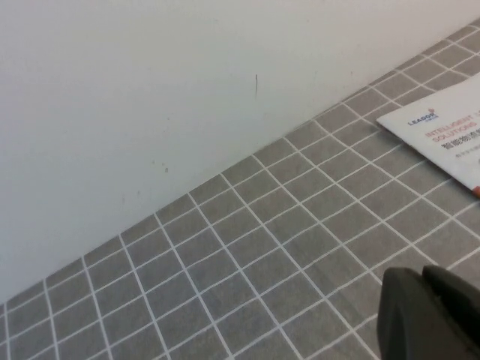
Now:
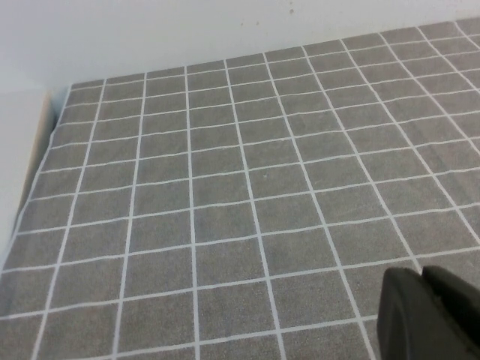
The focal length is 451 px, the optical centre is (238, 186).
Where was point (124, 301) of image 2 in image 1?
out of view
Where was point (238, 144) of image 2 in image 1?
[163, 352]
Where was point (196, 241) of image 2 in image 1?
out of view
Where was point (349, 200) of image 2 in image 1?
out of view
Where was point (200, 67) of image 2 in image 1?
[98, 254]
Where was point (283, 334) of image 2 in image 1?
out of view
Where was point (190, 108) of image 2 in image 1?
[102, 317]
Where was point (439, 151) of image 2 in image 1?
[348, 296]
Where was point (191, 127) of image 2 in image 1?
[110, 345]
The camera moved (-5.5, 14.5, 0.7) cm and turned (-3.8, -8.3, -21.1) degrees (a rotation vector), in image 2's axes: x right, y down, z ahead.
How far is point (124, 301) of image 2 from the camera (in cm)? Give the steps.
Same point in image 1: out of view, so can't triangulate
Depth by eye ≈ 30.6 cm
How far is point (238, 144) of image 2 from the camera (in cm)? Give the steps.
Same point in image 1: (163, 352)
Lens distortion: small
Without the rotation = (163, 352) rotated by (3.8, 8.3, 21.1) degrees = (181, 292)
Parallax in y = 292 − 144 = 148 px
Pixels from centre = 292 − 186 = 106 px
Depth = (focal length × move down − pixels from centre × move ahead) / parallax = (451 × 14.5 − 106 × 0.7) / 148 = (6539.5 − 74.2) / 148 = 6465.3 / 148 = 43.7 cm
